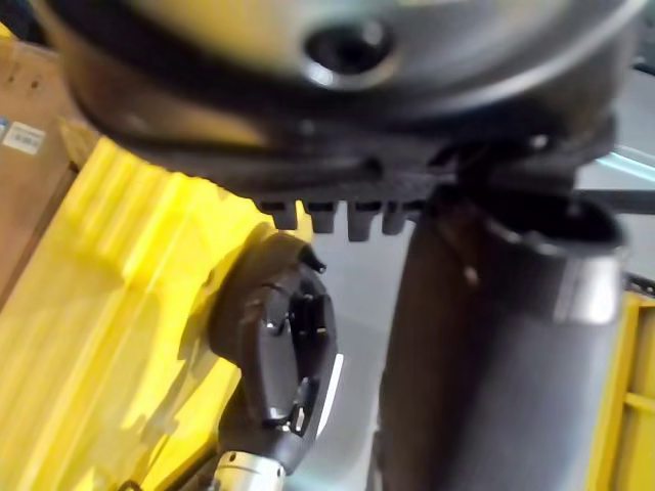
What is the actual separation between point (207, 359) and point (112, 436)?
0.094m

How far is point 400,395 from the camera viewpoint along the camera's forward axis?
63 mm

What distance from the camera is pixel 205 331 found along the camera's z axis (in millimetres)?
257

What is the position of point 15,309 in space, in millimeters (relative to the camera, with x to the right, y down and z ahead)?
(-154, 23, 143)

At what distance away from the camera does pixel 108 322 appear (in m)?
0.157

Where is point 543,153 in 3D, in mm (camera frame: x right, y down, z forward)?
(33, -17, 50)

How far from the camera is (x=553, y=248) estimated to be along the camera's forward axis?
0.042 meters

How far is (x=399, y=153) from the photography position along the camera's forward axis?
0.168 ft

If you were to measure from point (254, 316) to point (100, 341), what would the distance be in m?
0.099

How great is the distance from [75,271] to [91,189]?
0.041 metres

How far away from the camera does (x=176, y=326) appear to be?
21.1 cm

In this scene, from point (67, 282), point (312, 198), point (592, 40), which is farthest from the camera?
point (67, 282)

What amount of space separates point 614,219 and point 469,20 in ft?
0.117

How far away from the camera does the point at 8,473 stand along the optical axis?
137 millimetres

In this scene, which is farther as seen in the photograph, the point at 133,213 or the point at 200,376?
the point at 200,376

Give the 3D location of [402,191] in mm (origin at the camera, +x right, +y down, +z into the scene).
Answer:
(12, -14, 62)

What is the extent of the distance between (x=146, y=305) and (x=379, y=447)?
0.509ft

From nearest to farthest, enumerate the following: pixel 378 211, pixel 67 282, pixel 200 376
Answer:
1. pixel 378 211
2. pixel 67 282
3. pixel 200 376

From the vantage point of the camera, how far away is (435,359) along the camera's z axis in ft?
0.178

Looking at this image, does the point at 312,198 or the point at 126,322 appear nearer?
the point at 312,198

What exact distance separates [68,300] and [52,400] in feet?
0.157

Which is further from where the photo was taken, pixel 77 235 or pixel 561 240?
pixel 77 235

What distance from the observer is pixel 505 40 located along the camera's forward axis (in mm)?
39
